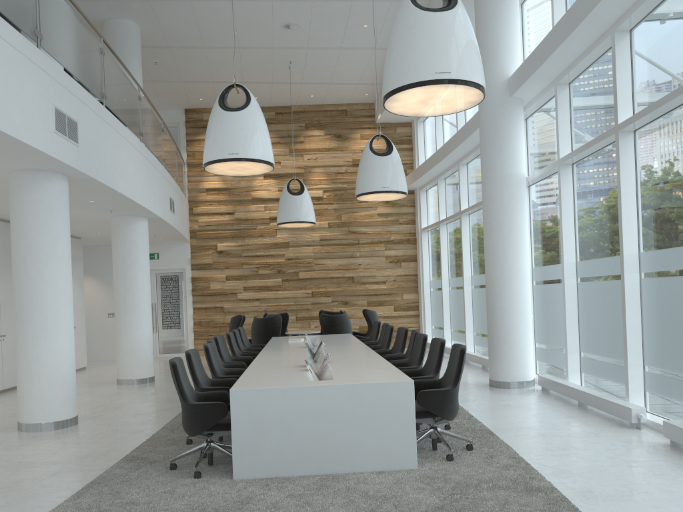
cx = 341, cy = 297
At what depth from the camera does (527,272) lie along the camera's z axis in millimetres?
8789

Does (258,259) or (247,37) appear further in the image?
(258,259)

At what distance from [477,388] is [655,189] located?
3.94m

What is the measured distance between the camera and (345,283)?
16.1m

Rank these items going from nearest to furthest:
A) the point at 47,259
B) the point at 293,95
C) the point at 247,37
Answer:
1. the point at 47,259
2. the point at 247,37
3. the point at 293,95

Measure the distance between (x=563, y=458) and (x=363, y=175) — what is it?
5.88 metres

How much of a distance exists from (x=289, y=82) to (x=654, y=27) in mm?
9789

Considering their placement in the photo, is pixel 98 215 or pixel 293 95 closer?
pixel 98 215

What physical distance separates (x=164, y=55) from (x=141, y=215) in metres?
3.96

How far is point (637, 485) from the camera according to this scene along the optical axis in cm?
429

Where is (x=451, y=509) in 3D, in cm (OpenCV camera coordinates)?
(73, 141, 391)

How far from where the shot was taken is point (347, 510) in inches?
157

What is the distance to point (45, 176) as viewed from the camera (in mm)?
7050

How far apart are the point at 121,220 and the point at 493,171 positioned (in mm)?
6611

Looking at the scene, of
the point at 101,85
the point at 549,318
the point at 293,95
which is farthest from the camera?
the point at 293,95

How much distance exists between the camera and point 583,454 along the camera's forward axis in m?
5.13

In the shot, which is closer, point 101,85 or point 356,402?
point 356,402

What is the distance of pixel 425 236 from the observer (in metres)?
15.9

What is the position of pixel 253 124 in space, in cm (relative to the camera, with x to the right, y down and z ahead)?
(-105, -206, 704)

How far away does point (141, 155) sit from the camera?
32.4ft

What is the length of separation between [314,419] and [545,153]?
6090 millimetres

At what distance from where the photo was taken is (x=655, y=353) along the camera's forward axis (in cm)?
615

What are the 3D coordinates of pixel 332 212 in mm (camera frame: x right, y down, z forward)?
(-245, -2305, 16100)
